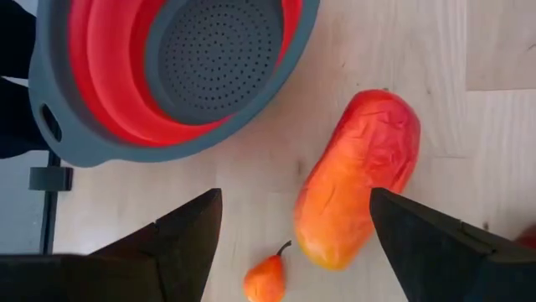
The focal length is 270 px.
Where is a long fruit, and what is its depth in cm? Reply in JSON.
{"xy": [358, 181], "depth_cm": 15.6}
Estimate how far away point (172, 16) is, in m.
0.247
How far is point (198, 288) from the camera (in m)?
0.082
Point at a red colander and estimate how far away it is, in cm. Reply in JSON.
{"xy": [167, 68], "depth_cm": 24.7}
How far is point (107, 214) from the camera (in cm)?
26.9
